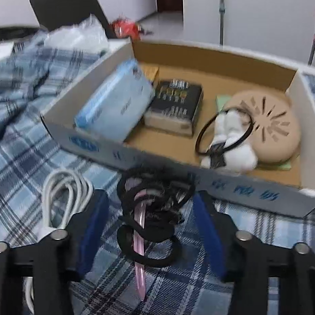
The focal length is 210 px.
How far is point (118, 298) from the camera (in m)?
0.104
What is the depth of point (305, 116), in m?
0.171
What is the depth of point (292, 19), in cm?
85.5
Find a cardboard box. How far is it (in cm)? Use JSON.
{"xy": [217, 186], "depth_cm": 13.4}
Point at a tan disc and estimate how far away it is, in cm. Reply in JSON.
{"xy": [272, 121], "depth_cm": 17.0}
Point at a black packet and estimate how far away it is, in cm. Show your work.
Position in the image: (176, 104)
Opposite edges: (152, 100), (198, 112)
Apparent size = sqrt((198 - 152)^2 + (112 - 100)^2) = 48 px
Real size: about 4.6 cm
Depth = focal length * real size / apparent size = 210 * 4.6 / 48 = 20.1 cm
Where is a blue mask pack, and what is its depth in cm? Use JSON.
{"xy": [114, 104], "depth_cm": 17.1}
